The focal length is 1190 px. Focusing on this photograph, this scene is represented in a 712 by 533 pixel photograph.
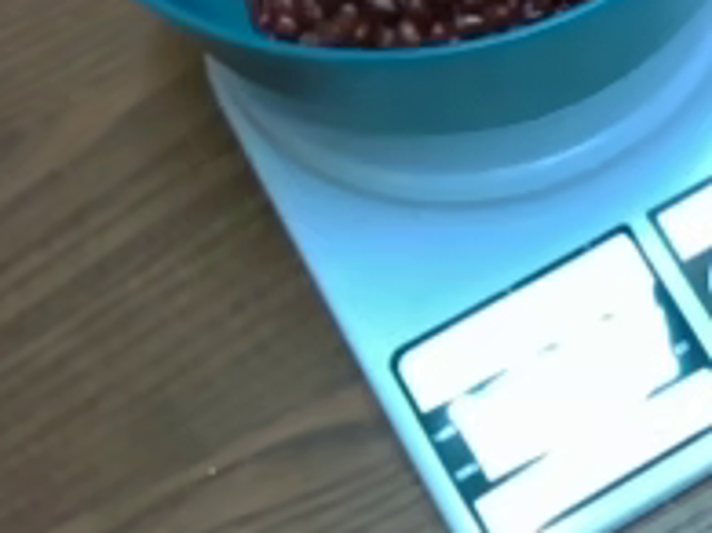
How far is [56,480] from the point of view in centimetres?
32.7

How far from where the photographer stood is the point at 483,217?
301 mm

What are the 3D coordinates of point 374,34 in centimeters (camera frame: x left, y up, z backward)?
(-0.6, 5.5, -29.3)

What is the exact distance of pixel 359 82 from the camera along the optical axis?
0.242 metres

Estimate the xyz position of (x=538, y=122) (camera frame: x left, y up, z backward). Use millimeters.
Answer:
(-42, 33, -271)

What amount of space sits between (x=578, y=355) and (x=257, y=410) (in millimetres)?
87

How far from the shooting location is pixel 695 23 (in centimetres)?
28.7

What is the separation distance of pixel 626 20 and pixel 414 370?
0.329ft

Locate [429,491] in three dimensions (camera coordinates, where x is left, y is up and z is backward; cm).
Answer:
(-1.9, -5.6, -29.9)

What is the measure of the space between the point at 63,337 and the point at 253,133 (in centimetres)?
7.6

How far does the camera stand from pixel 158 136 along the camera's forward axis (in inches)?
14.31

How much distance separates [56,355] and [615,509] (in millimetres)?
157

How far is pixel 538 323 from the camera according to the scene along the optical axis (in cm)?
28.8

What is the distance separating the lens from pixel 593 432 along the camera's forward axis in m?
0.277

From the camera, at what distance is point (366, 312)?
0.300 meters

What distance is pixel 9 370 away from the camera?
344 mm
